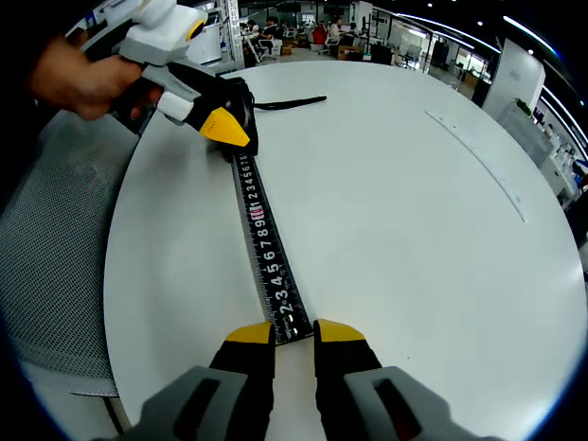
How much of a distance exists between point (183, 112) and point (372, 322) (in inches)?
9.08

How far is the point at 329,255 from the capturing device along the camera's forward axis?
150mm

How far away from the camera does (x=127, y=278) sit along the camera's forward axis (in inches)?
5.45

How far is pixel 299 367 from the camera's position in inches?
4.15

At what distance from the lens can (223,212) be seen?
176 mm

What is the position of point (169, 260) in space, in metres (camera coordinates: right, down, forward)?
(-0.110, 0.034, 0.150)

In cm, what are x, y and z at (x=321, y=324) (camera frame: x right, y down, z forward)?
(1.4, 5.5, 9.5)

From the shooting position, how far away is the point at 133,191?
20.3 cm

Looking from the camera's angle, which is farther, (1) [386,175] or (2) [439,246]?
(1) [386,175]

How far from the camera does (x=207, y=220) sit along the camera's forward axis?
172mm

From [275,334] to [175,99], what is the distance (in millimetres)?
197

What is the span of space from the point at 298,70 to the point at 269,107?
0.288 m

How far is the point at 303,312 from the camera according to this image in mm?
112

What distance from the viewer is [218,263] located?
0.148m

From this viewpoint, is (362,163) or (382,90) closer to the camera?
(362,163)

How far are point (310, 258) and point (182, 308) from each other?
0.358 ft

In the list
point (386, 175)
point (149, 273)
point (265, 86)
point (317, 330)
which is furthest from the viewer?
point (265, 86)

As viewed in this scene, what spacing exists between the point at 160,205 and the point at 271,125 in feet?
0.585

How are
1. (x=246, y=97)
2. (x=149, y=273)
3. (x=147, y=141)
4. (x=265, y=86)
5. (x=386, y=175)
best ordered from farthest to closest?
(x=265, y=86) > (x=147, y=141) > (x=386, y=175) > (x=246, y=97) > (x=149, y=273)

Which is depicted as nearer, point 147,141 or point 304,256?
point 304,256

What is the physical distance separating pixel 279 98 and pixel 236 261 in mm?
301

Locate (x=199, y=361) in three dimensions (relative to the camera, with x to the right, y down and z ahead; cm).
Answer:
(-6.9, 10.0, 10.6)

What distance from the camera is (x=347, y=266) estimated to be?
0.145 meters
